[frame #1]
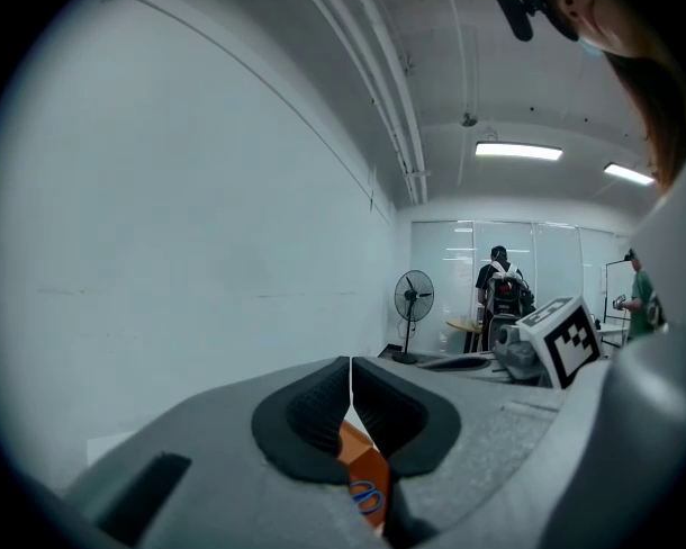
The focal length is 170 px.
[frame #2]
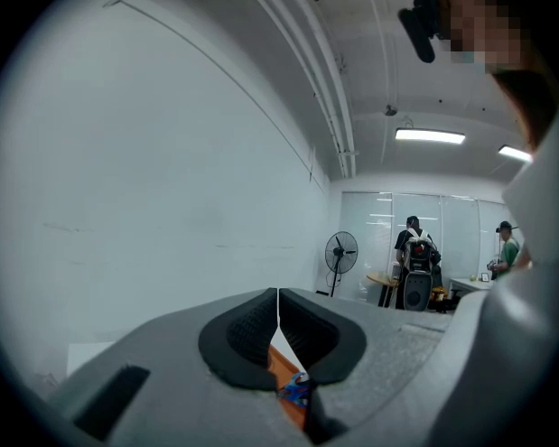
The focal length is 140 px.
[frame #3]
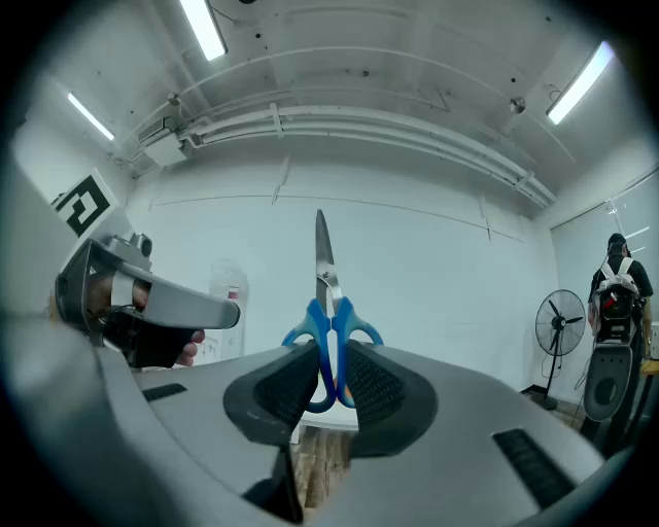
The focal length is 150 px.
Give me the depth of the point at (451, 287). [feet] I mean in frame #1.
8.4 feet

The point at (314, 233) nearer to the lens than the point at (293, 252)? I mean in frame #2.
No

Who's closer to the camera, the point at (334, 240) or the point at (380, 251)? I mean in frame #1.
The point at (334, 240)

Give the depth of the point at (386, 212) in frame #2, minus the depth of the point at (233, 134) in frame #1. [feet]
6.3 feet

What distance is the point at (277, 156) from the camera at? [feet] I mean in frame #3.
5.4 feet

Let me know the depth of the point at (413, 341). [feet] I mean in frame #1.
9.0 feet

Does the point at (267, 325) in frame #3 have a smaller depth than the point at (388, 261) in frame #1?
Yes

